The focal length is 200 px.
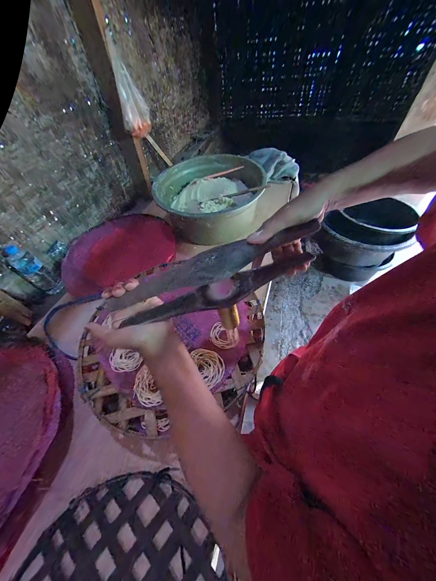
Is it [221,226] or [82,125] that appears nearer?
[221,226]

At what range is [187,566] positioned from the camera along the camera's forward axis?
321mm

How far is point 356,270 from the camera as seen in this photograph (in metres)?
1.539

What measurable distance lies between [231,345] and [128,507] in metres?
0.329

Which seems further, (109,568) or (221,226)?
(221,226)

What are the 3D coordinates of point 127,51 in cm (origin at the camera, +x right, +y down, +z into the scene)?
(-43.9, -117.0, 94.0)

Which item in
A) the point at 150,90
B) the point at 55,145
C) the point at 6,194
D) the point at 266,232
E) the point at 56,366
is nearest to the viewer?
the point at 266,232

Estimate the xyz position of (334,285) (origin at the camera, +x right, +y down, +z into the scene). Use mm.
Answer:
(997, -47, 1715)

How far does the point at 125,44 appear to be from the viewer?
92.2 centimetres

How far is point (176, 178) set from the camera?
2.824ft

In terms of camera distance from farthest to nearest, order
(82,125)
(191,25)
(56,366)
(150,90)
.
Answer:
1. (191,25)
2. (150,90)
3. (82,125)
4. (56,366)

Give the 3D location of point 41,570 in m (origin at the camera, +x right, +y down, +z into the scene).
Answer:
(-0.274, 0.435, 0.323)

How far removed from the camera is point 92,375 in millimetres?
414

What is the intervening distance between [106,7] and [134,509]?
1.662 metres

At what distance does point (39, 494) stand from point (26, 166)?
91.9 cm

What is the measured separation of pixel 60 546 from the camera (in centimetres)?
33.8

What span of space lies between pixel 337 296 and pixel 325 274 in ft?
0.682

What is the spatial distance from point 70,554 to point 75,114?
1.265 meters

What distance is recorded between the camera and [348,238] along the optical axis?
1.285 metres

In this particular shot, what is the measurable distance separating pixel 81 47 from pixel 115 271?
34.64 inches

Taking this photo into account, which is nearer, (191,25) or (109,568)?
(109,568)

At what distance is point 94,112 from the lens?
2.785ft

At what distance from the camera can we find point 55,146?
0.735 meters
